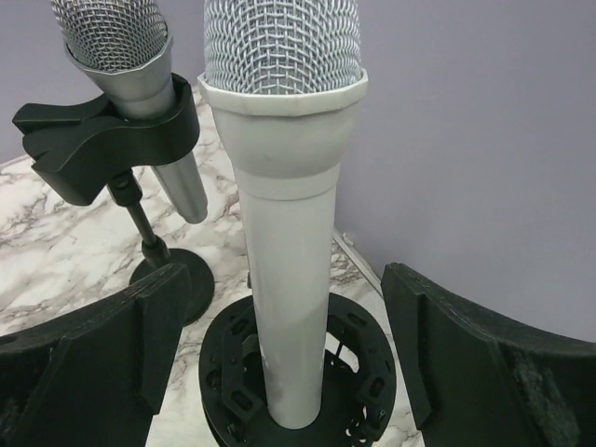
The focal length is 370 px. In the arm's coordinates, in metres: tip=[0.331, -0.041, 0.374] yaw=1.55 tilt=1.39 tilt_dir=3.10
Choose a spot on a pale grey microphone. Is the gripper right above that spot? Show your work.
Pale grey microphone: pixel (284, 214)
Going straight down, the gripper lands at: (285, 273)
Error right in the picture ~ -0.004 m
Error up in the picture ~ 0.005 m
Picture right, in the arm's axes = (cos(yaw), sin(yaw)) = (cos(1.55), sin(1.55)) = (0.021, 1.000)
Picture up, in the arm's axes = (-sin(yaw), cos(yaw)) = (-1.000, 0.021)
Move = error right * picture right + error up * picture up = -0.004 * (0.021, 1.000) + 0.005 * (-1.000, 0.021) = (-0.005, -0.004) m
Goal = tip + move = (0.331, -0.041) + (-0.005, -0.004) = (0.326, -0.045) m
Length of the move = sqrt((-0.005)**2 + (-0.004)**2) = 0.006 m
Lined up (within 0.02 m)? 0.006 < 0.02, so yes
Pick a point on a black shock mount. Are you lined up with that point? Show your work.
Black shock mount: pixel (358, 373)
Going straight down, the gripper lands at: (285, 273)
Error right in the picture ~ 0.048 m
Error up in the picture ~ -0.030 m
Picture right, in the arm's axes = (cos(yaw), sin(yaw)) = (cos(1.55), sin(1.55)) = (0.021, 1.000)
Picture up, in the arm's axes = (-sin(yaw), cos(yaw)) = (-1.000, 0.021)
Move = error right * picture right + error up * picture up = 0.048 * (0.021, 1.000) + (-0.030) * (-1.000, 0.021) = (0.031, 0.047) m
Goal = tip + move = (0.331, -0.041) + (0.031, 0.047) = (0.362, 0.006) m
Length of the move = sqrt(0.031**2 + 0.047**2) = 0.056 m
Lined up (within 0.02 m)? 0.056 >= 0.02, so no
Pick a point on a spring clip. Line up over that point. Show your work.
Spring clip: pixel (94, 135)
Going straight down, the gripper lands at: (285, 273)
Error right in the picture ~ -0.105 m
Error up in the picture ~ 0.087 m
Picture right, in the arm's axes = (cos(yaw), sin(yaw)) = (cos(1.55), sin(1.55)) = (0.021, 1.000)
Picture up, in the arm's axes = (-sin(yaw), cos(yaw)) = (-1.000, 0.021)
Move = error right * picture right + error up * picture up = -0.105 * (0.021, 1.000) + 0.087 * (-1.000, 0.021) = (-0.089, -0.103) m
Goal = tip + move = (0.331, -0.041) + (-0.089, -0.103) = (0.242, -0.144) m
Length of the move = sqrt((-0.089)**2 + (-0.103)**2) = 0.136 m
Lined up before the move (within 0.02 m)? 0.136 >= 0.02, so no
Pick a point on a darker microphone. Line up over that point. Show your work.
Darker microphone: pixel (122, 47)
Going straight down, the gripper lands at: (285, 273)
Error right in the picture ~ -0.077 m
Error up in the picture ~ 0.093 m
Picture right, in the arm's axes = (cos(yaw), sin(yaw)) = (cos(1.55), sin(1.55)) = (0.021, 1.000)
Picture up, in the arm's axes = (-sin(yaw), cos(yaw)) = (-1.000, 0.021)
Move = error right * picture right + error up * picture up = -0.077 * (0.021, 1.000) + 0.093 * (-1.000, 0.021) = (-0.095, -0.075) m
Goal = tip + move = (0.331, -0.041) + (-0.095, -0.075) = (0.236, -0.116) m
Length of the move = sqrt((-0.095)**2 + (-0.075)**2) = 0.121 m
Lined up before the move (within 0.02 m)? 0.121 >= 0.02, so no
